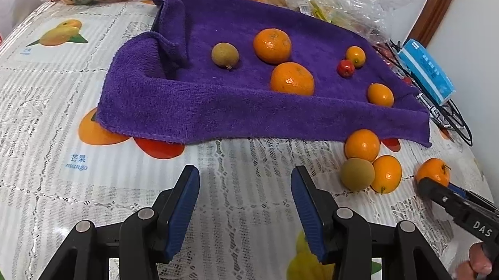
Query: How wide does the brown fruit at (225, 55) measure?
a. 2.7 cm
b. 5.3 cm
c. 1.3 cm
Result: a. 2.7 cm
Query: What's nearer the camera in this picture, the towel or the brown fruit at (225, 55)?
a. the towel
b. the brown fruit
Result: a. the towel
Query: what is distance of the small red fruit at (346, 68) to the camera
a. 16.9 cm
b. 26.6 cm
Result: b. 26.6 cm
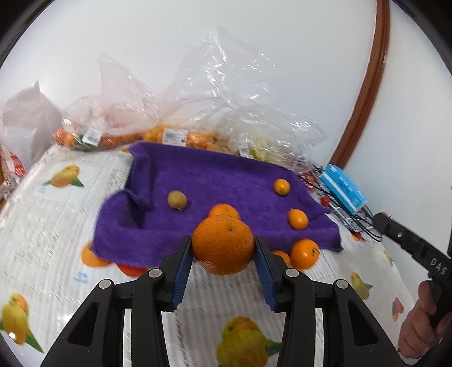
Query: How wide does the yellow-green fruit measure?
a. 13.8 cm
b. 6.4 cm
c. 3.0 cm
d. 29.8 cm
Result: c. 3.0 cm
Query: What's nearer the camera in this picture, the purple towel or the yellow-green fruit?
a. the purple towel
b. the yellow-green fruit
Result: b. the yellow-green fruit
